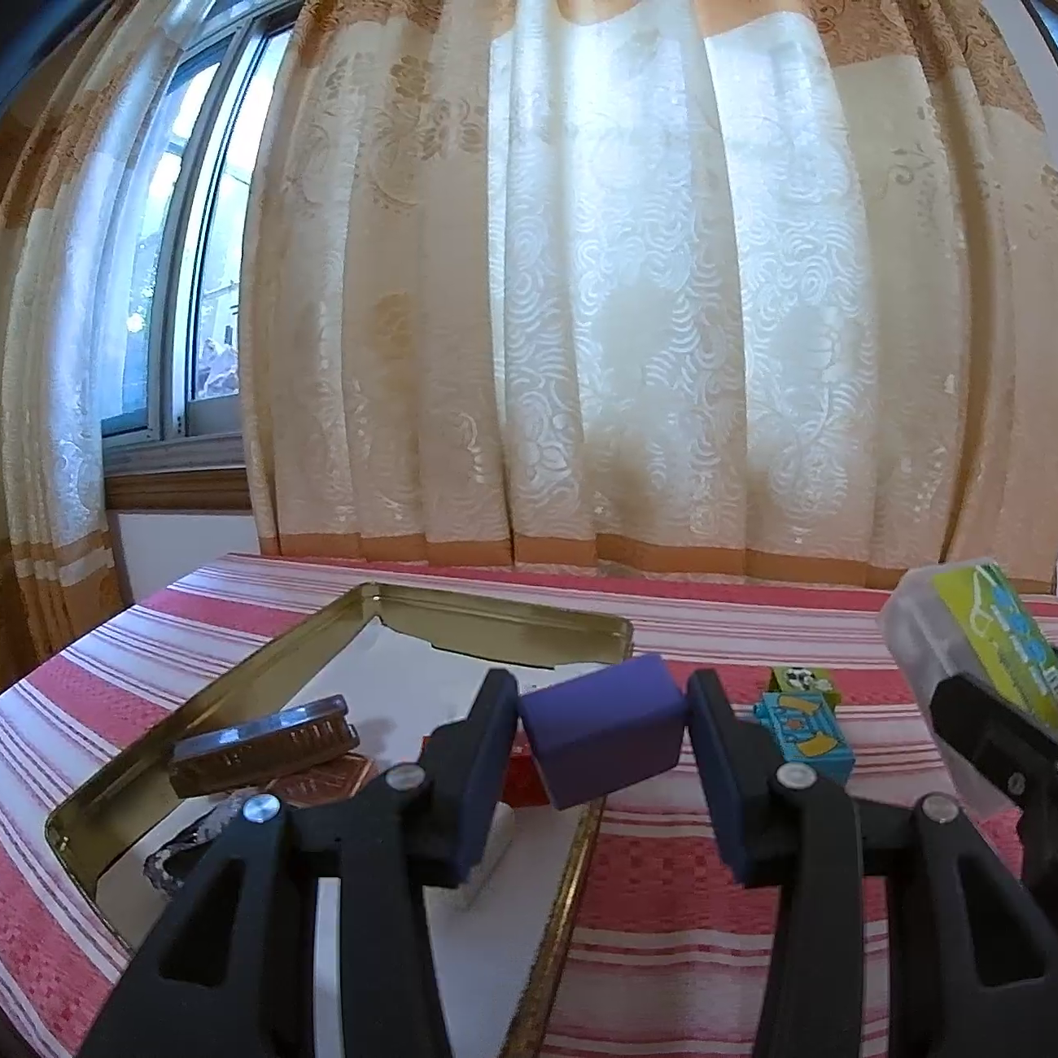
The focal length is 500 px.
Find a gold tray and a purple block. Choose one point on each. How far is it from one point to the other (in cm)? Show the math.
Gold tray: at (246, 688), depth: about 21.5 cm
Purple block: at (607, 729), depth: about 10.8 cm
Difference across the image: about 19.9 cm
Depth difference = 21.5 - 10.8 = 10.7 cm
Distance = sqrt(difference across the image^2 + depth difference^2) = sqrt(19.9^2 + 10.7^2) = 22.6 cm
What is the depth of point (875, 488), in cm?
49.0
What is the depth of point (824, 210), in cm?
37.5
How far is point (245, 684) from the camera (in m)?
0.214
